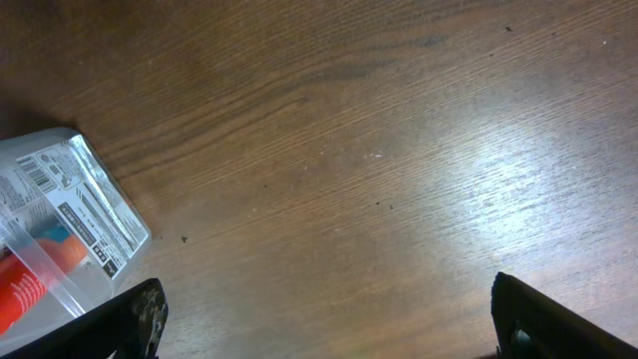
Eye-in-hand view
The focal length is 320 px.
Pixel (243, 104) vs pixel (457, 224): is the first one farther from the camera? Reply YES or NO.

NO

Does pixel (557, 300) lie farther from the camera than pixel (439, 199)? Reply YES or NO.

YES

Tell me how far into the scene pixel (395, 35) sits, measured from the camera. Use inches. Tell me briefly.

Seen from the camera, pixel (395, 35) lies at a depth of 8.4 inches.

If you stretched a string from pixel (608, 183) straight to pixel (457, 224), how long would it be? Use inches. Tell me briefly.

The direct distance between pixel (608, 183) and pixel (457, 224) works out to 4.8 inches.

